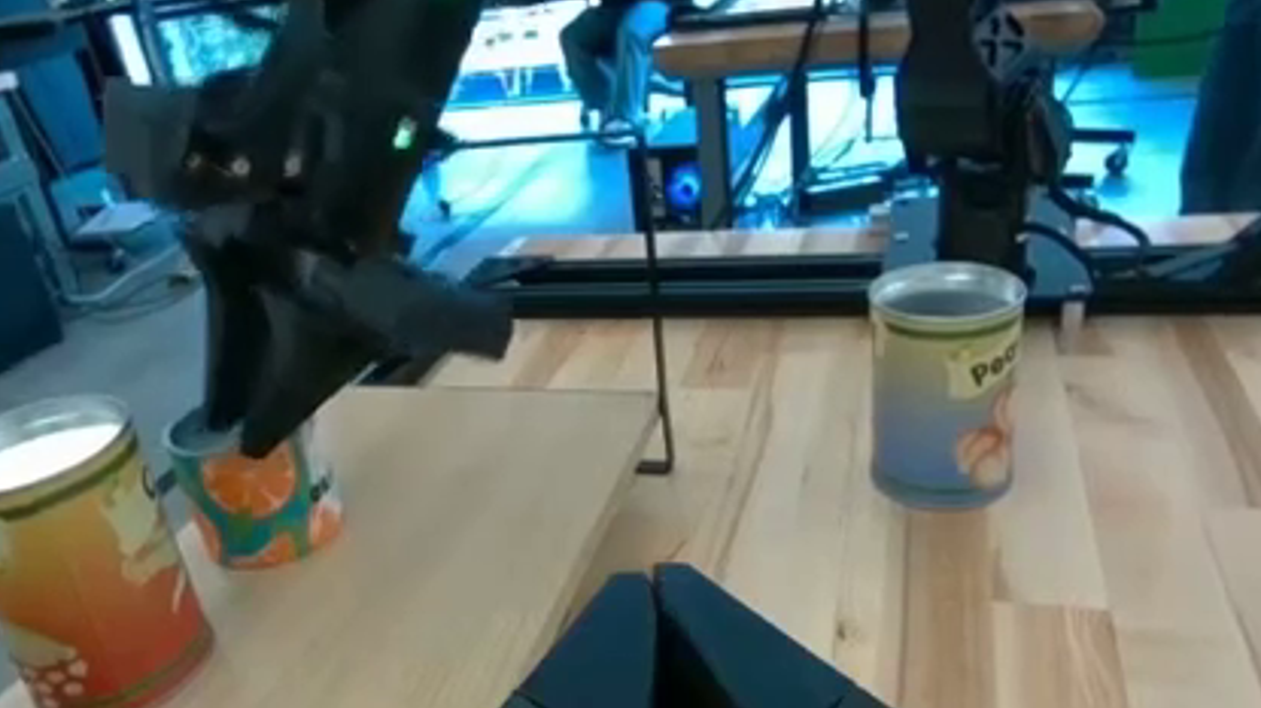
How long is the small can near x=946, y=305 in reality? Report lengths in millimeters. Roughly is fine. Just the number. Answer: 116
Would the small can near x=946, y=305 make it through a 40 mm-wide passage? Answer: No
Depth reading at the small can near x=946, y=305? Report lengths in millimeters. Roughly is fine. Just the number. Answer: 459
